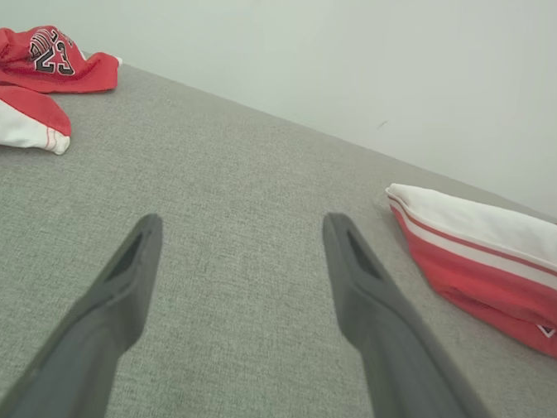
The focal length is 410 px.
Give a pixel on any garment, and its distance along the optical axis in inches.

x=535, y=265, 11 in

